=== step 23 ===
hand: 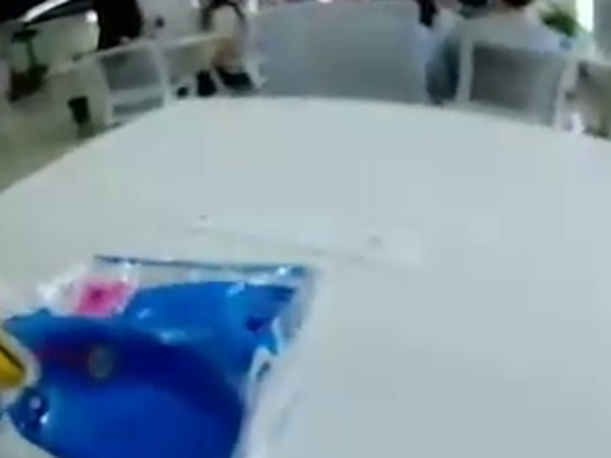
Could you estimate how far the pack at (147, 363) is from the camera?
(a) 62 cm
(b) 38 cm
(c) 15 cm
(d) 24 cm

(c) 15 cm

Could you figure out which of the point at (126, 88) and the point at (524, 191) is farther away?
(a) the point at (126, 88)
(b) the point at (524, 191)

(a) the point at (126, 88)

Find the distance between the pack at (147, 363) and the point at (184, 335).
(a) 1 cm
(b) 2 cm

(b) 2 cm

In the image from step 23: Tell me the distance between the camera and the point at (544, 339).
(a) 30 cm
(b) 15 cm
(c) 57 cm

(a) 30 cm

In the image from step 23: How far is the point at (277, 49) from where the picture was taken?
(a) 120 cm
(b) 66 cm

(a) 120 cm

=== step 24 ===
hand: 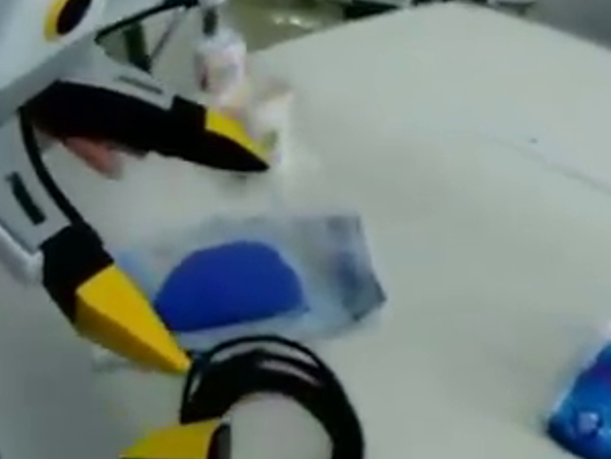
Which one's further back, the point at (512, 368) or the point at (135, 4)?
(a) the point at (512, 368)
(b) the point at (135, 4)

(b) the point at (135, 4)

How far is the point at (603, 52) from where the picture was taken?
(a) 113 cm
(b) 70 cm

(b) 70 cm

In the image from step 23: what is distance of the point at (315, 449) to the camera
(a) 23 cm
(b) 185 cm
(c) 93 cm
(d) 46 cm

(a) 23 cm

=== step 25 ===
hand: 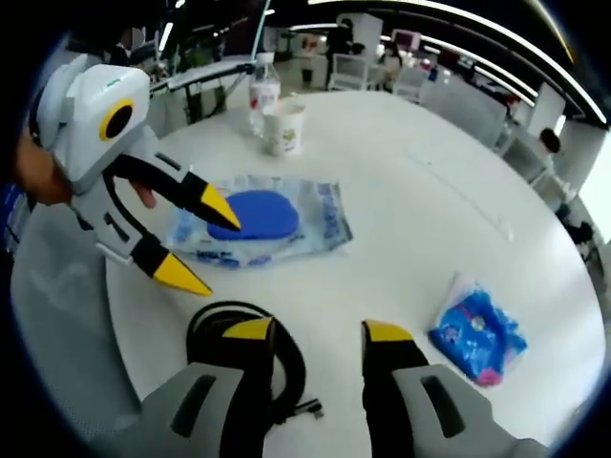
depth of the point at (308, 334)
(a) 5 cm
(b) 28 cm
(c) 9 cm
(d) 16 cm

(d) 16 cm

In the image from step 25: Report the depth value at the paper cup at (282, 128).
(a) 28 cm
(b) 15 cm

(a) 28 cm

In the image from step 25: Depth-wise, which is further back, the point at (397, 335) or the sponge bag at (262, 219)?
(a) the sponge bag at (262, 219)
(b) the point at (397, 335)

(a) the sponge bag at (262, 219)

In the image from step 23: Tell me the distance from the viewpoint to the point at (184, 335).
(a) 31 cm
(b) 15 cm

(b) 15 cm

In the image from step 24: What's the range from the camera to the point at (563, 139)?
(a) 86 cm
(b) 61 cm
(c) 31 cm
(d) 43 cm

(d) 43 cm

